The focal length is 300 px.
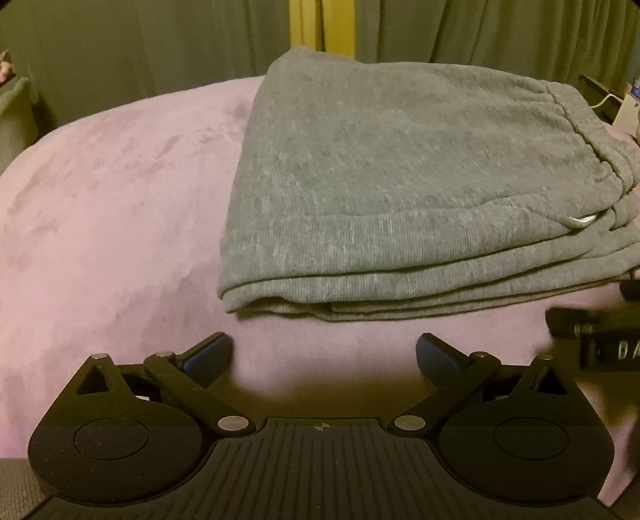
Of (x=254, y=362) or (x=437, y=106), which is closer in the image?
(x=254, y=362)

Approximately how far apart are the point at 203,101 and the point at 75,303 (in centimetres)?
28.2

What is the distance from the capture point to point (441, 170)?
0.505 ft

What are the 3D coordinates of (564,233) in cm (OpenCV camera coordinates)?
(13.0, -2.1, 12.1)

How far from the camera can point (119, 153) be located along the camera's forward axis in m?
0.249

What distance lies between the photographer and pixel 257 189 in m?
0.144

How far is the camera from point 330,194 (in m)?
0.140

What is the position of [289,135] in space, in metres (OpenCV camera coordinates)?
(-0.020, -0.083, 0.166)

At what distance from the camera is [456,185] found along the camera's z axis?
140 millimetres

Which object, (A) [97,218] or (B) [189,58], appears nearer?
(A) [97,218]

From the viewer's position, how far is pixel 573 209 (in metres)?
0.119

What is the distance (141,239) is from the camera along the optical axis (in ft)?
0.577

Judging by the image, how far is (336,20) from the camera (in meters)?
0.751

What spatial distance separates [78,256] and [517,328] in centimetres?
29.7

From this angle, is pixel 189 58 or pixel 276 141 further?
pixel 189 58

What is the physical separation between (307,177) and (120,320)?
0.132m

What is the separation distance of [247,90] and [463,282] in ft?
1.103
